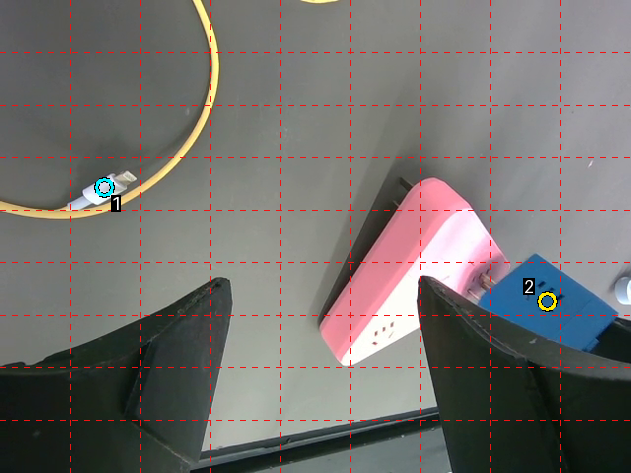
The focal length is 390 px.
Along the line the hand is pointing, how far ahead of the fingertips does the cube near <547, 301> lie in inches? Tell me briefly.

About 1.6 in, forward only.

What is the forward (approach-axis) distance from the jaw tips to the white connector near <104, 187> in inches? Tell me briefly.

Roughly 1.3 in.

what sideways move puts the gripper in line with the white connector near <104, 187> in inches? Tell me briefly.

About 3.5 in left.

